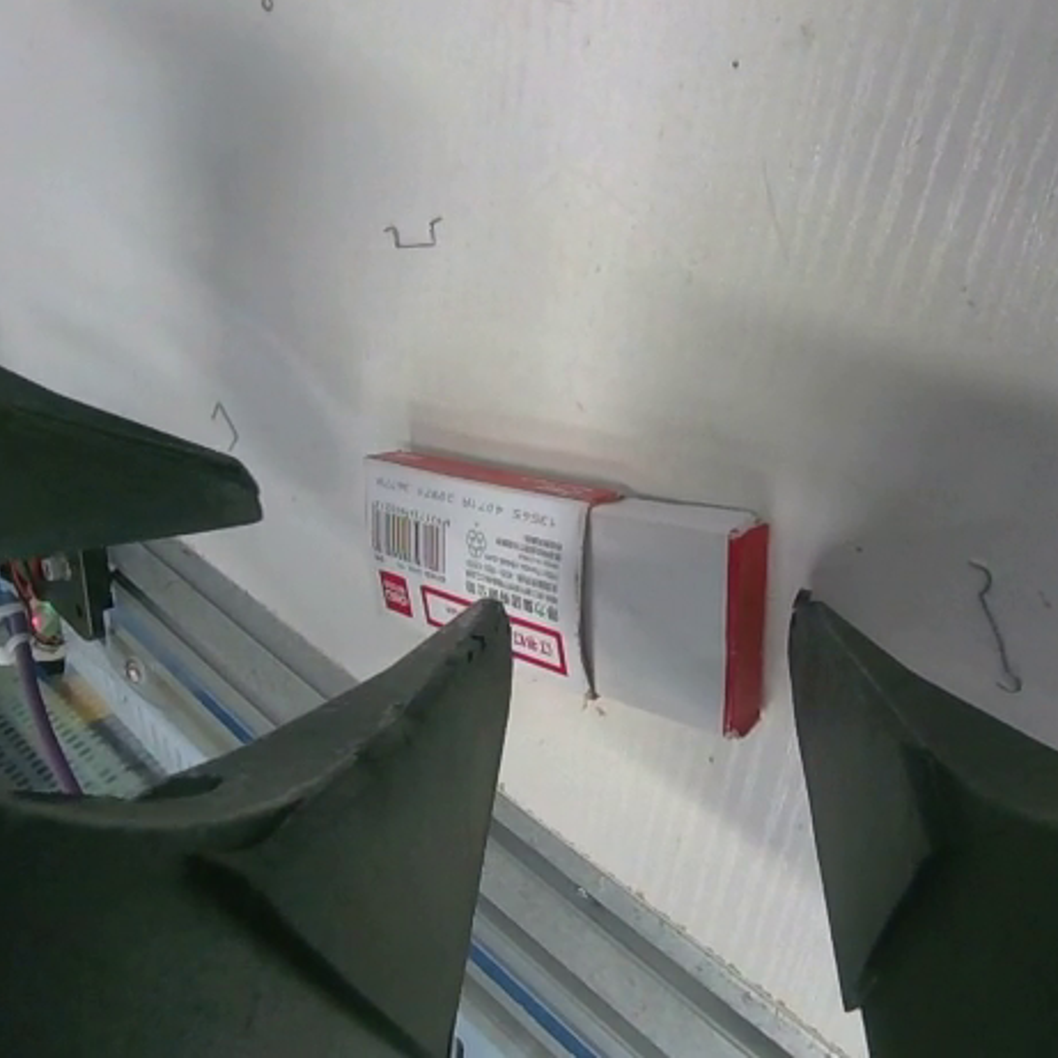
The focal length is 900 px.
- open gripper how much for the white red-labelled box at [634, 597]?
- 4.0 centimetres.
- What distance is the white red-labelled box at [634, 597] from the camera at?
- 15.8 centimetres.
